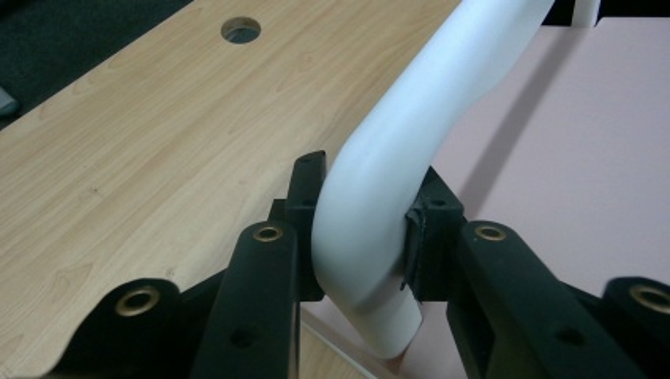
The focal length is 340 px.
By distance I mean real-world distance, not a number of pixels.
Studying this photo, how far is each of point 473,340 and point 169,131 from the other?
1.192ft

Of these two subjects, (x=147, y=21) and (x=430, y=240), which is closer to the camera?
(x=430, y=240)

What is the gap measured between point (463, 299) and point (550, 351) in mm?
29

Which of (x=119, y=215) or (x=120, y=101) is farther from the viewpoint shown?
(x=120, y=101)

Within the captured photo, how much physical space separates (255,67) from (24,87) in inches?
49.18

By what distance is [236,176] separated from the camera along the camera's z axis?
34.1 centimetres

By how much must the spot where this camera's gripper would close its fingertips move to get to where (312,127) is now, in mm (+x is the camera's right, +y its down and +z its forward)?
(-30, -64, 266)

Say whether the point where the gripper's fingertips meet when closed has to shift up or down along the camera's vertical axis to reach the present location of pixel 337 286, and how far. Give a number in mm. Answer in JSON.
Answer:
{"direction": "down", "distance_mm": 30}

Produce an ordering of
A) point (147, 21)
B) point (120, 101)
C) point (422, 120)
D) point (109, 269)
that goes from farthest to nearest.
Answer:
point (147, 21), point (120, 101), point (109, 269), point (422, 120)

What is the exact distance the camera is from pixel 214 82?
1.284ft

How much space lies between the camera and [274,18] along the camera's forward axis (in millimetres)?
444

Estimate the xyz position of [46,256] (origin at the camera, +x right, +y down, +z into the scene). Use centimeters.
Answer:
(-24.9, 5.8, 29.4)

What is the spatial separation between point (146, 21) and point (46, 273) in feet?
4.519

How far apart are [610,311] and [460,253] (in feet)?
0.091

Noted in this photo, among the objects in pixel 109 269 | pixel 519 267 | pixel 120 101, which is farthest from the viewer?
pixel 120 101

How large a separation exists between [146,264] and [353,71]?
0.989ft

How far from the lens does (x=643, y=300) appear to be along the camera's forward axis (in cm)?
6.2

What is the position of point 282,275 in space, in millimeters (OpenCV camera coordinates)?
(-10, 16, 65)

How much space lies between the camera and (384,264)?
0.092m

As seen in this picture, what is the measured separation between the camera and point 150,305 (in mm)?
60

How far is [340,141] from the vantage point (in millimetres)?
368

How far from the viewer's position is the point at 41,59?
1.225 meters

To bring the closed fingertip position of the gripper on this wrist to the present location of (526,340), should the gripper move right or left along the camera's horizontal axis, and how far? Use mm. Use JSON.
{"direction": "right", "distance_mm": 24}

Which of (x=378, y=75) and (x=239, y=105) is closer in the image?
(x=239, y=105)

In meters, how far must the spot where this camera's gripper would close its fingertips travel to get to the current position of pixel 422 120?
0.030

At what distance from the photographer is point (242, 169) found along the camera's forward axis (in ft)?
1.129

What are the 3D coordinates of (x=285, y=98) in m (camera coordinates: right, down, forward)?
(-0.057, -0.103, 0.388)
